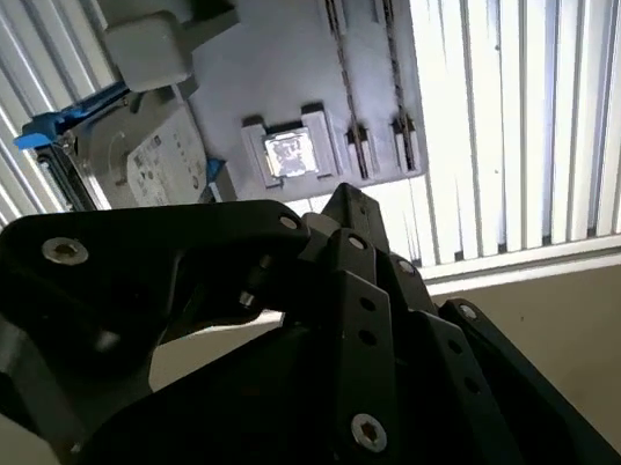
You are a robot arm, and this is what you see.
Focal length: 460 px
Question: Which has the larger distance to the camera, the spot at pixel (393, 37) or the spot at pixel (138, 69)? Reply in plain English.
Answer: The spot at pixel (393, 37) lies farther out.

Question: Where along the depth axis is the spot at pixel (362, 119), counting from the camera? Reply in plain English.
Answer: About 13.7 inches from the camera.

Question: Does the spot at pixel (417, 157) sit beyond the 6 inches mark from the camera? Write 1 for yes and 0 for no.
Answer: 1

Question: How far from the spot at pixel (473, 161) is the spot at pixel (224, 154)? Reply in plain English.
Answer: approx 7.9 inches

